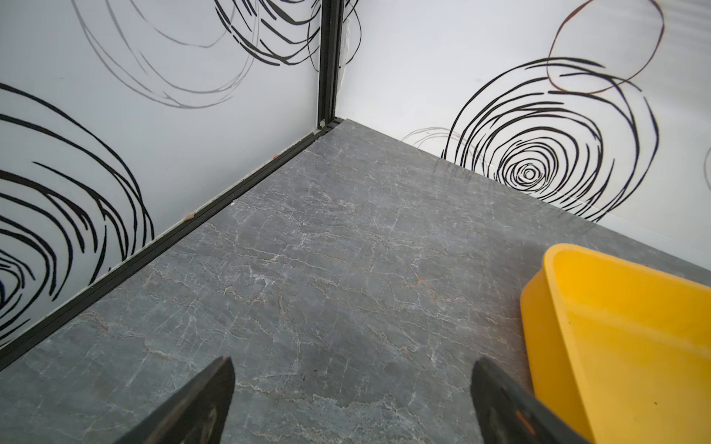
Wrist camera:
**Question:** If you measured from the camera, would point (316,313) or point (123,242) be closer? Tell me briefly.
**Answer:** The closer one is point (316,313).

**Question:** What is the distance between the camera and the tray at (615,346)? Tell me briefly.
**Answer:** About 10.7 inches.

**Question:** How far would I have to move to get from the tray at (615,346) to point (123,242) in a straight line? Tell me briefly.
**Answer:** roughly 22.6 inches

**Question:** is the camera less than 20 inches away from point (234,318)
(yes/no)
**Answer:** Yes.

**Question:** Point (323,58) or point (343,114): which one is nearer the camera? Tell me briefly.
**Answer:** Point (323,58) is in front.

